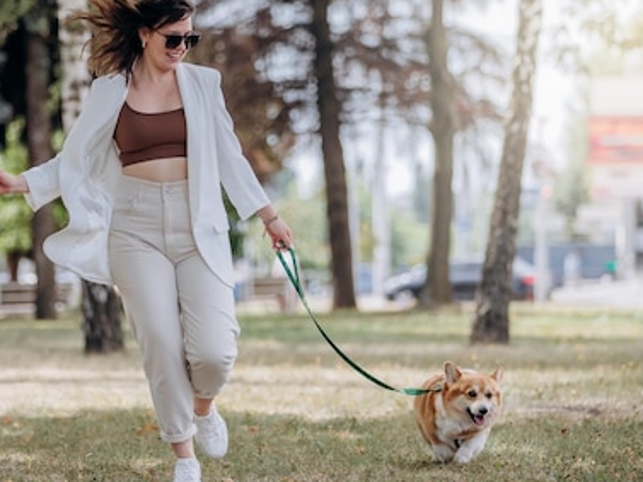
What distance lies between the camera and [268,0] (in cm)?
3085

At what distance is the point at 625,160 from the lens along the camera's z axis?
6680cm

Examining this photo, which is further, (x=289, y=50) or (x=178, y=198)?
(x=289, y=50)

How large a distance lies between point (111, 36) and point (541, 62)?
1462 centimetres

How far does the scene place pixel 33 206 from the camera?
705cm

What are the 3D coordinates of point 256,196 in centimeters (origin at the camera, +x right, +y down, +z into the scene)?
(-30, -20, 726)

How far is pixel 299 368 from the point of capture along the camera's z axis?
15709 mm

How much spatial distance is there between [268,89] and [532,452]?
22693 mm

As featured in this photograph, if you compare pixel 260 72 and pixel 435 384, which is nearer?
pixel 435 384

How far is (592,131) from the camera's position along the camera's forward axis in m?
68.1

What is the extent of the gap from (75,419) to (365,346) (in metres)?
8.67

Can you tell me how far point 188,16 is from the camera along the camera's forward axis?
7.09 metres

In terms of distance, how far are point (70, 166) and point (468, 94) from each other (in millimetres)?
24148

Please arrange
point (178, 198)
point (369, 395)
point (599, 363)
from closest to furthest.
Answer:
point (178, 198) → point (369, 395) → point (599, 363)

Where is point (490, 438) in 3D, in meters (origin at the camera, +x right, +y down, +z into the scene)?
(0.98, 1.15, 9.25)

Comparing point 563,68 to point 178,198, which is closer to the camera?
point 178,198

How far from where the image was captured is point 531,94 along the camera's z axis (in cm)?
1873

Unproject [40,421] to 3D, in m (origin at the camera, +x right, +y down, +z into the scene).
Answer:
(-1.90, 1.23, 10.66)

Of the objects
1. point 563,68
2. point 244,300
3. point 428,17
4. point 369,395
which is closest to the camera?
point 369,395

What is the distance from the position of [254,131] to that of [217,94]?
24393mm

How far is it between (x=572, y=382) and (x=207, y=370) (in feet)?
22.3

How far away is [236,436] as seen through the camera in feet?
31.5

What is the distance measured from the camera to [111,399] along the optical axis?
40.4ft
